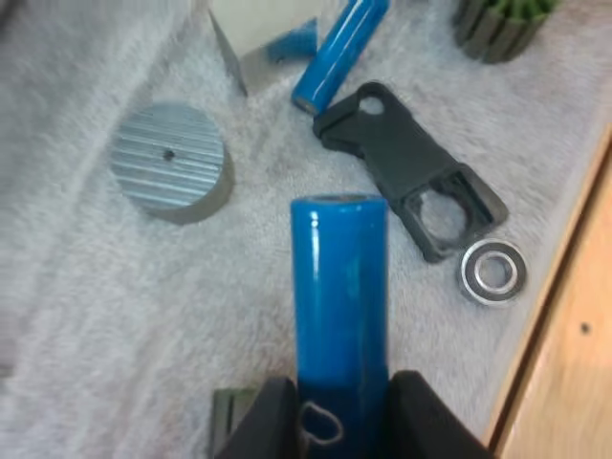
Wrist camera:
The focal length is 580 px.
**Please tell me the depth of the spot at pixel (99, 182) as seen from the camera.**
approx. 28.1 cm

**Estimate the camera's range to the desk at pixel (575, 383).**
approx. 26.9 cm

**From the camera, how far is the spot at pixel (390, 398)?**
approx. 9.4 cm

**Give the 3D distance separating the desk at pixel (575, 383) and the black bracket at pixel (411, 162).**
approx. 12.7 cm

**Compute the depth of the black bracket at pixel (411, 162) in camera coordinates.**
approx. 27.0 cm

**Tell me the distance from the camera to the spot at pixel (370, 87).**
approx. 28.0 cm

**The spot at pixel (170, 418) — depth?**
approx. 26.6 cm

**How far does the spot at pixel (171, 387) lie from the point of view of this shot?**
approx. 26.8 cm

